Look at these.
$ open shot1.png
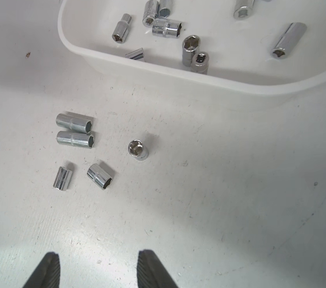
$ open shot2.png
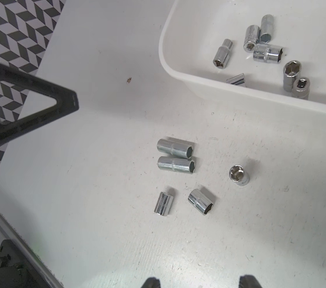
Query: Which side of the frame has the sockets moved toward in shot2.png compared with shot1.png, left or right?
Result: right
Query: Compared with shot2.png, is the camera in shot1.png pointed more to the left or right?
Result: right
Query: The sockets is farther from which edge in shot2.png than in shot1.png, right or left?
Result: left
